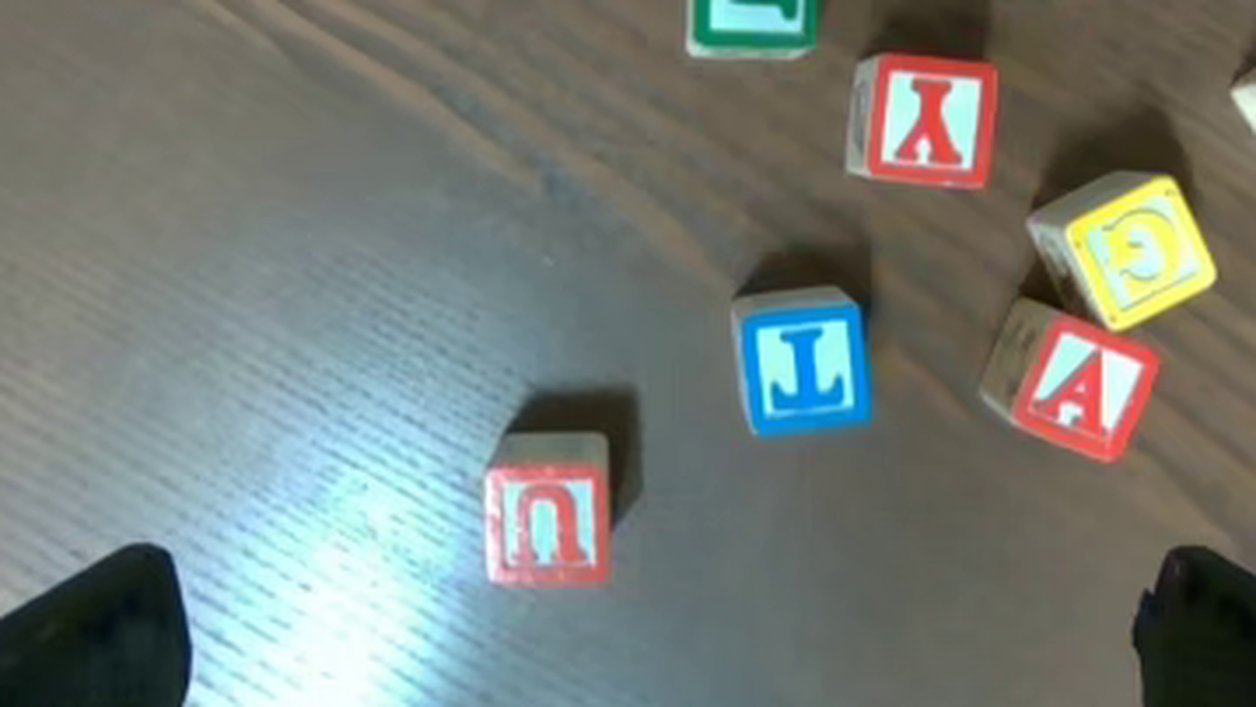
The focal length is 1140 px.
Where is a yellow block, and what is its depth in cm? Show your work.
Pixel: (1131, 239)
Edge pixels: (1081, 280), (1193, 230)
Apparent size = √((1193 − 1081)² + (280 − 230)²) = 123 px
Physical size ≈ 3.0 cm
Distance from the camera = focal length × physical size ÷ apparent size = 1140 × 3.0 ÷ 123 = 27.8 cm
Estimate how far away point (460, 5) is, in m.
0.304
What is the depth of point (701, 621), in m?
0.317
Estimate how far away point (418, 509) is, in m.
0.314
